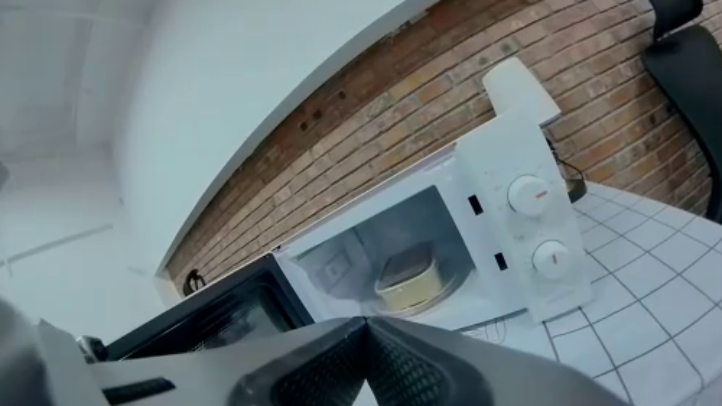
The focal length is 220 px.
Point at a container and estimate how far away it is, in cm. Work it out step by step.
Pixel: (410, 278)
Edges: (376, 293), (438, 268)
Size in pixels = √((438 - 376)² + (293 - 268)²) = 67 px
Real size ≈ 11.1 cm
Distance from the camera = focal length × real size / size in pixels = 220 × 11.1 / 67 = 36.4 cm
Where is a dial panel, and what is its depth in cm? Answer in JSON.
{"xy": [527, 231], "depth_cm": 19.2}
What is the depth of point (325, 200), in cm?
84.5
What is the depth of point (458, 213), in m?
0.245
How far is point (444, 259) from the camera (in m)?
0.433
